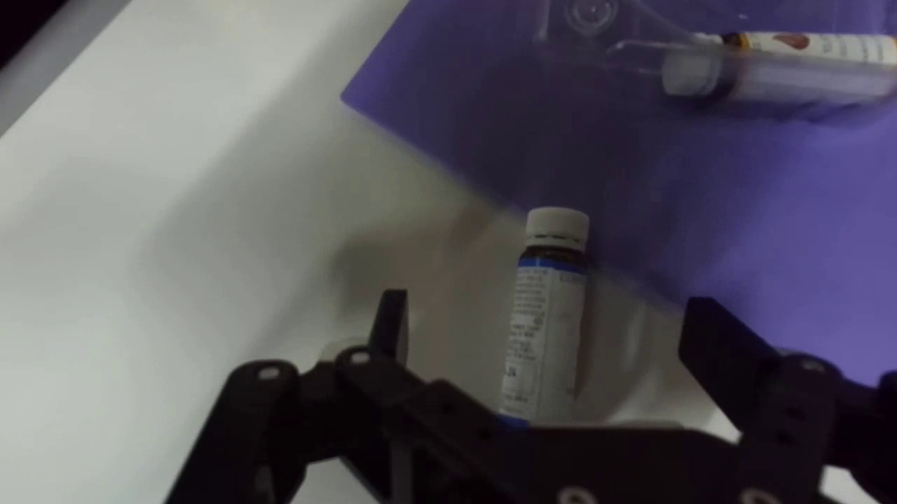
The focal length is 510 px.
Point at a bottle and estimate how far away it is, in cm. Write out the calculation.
Position in the image: (542, 330)
Edges: (511, 311), (582, 320)
Apparent size = sqrt((582 - 511)^2 + (320 - 311)^2) = 72 px
True size ≈ 2.4 cm
Distance = focal length * true size / apparent size = 510 * 2.4 / 72 = 17.0 cm
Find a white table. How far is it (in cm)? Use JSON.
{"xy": [140, 211], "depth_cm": 20.1}
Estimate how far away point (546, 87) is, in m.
0.205
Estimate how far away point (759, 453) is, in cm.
7.9
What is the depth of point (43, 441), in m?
0.186
